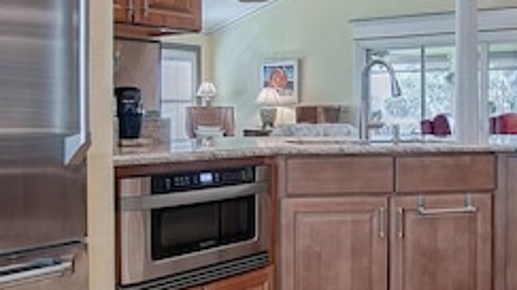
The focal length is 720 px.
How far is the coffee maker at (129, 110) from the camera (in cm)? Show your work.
Endpoints: (127, 86), (131, 139)
Actual span ≈ 22.6 cm
Span in pixels = √((131 - 127)² + (139 - 86)²) = 53 px
Depth = focal length · actual span / span in pixels = 720 · 22.6 / 53 = 307.0 cm
